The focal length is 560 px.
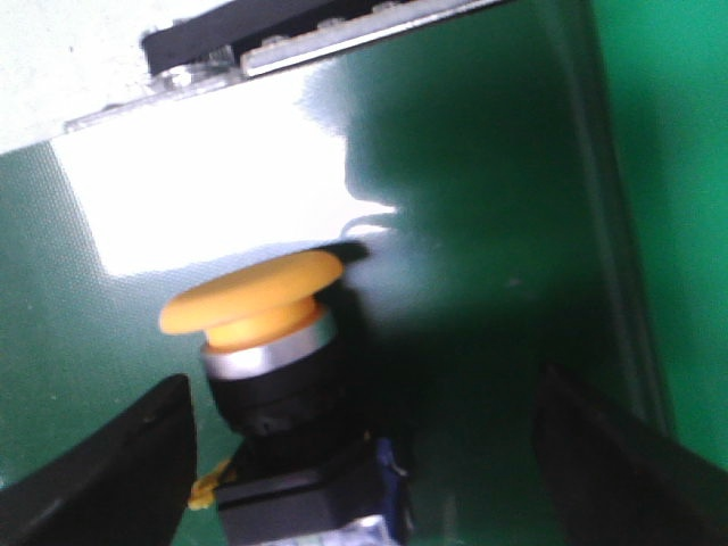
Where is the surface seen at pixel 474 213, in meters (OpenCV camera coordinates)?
(0.028, -0.011, 0.134)

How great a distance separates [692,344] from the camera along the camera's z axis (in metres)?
0.191

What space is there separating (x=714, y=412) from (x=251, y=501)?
0.543 feet

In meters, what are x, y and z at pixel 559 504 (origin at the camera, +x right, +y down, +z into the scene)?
(0.037, 0.046, 0.105)

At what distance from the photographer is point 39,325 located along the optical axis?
0.152 metres

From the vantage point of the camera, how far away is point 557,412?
103 mm

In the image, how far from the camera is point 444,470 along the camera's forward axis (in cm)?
14.4

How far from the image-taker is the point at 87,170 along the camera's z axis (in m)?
0.145

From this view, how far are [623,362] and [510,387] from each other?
0.090 feet

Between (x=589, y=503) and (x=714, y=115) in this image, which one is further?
(x=714, y=115)

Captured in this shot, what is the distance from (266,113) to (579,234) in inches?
3.16

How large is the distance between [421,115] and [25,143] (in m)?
0.169

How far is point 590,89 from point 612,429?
79 millimetres

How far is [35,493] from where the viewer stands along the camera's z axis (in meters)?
0.073

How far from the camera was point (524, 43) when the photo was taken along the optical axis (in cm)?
12.8

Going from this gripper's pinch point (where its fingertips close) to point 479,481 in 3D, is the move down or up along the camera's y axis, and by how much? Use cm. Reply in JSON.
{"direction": "down", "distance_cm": 2.4}

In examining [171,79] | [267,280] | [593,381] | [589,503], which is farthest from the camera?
[171,79]

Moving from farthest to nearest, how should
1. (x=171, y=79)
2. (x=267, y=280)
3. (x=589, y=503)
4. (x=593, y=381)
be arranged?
(x=171, y=79), (x=593, y=381), (x=267, y=280), (x=589, y=503)

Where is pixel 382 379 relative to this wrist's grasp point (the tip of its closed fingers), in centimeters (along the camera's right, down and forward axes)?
(0.3, -0.2, 2.6)

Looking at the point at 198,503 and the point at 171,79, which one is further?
the point at 171,79

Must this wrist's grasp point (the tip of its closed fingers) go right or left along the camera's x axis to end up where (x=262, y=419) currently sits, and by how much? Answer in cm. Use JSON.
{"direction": "left", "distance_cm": 2.3}

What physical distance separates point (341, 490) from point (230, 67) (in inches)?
4.50

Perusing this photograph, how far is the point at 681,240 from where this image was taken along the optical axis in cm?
18.6

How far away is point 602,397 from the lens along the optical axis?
0.098 meters

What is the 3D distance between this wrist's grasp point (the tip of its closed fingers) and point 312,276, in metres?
0.031

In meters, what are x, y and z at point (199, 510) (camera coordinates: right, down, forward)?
(-0.044, 0.068, 0.154)
